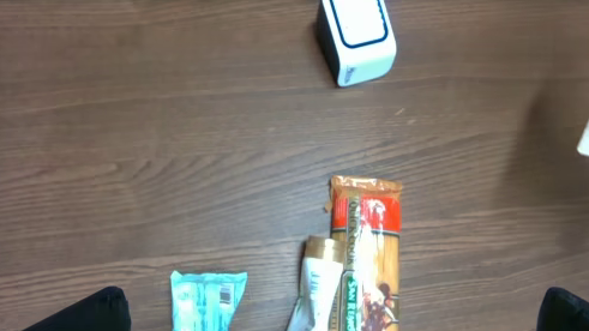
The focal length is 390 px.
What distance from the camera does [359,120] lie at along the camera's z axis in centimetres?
56.6

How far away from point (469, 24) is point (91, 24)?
0.591 meters

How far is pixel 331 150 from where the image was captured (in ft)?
1.793

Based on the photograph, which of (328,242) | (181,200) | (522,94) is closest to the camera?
(328,242)

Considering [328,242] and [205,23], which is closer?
[328,242]

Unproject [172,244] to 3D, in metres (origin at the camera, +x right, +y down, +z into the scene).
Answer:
(-0.148, 0.096, 0.487)

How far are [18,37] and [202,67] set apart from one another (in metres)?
0.244

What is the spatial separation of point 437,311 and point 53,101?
0.570 meters

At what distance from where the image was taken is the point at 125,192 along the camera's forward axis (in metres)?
0.502

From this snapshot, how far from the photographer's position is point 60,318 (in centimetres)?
7.9

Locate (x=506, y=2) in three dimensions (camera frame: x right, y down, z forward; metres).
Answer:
(0.383, -0.293, 0.672)

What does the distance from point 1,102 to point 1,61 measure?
0.060 m

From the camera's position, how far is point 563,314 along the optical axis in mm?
75

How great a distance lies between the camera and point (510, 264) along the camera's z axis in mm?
515

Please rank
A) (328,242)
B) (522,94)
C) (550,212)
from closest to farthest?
(328,242), (550,212), (522,94)

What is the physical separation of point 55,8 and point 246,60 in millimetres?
274

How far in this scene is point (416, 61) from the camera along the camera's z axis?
0.610m

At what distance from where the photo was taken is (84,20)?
1.888 feet

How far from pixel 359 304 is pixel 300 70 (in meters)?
0.339

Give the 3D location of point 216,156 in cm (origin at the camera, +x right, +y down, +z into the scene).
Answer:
(-10.2, -1.2, 52.8)

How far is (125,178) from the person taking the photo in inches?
20.02

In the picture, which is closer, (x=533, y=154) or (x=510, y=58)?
(x=533, y=154)
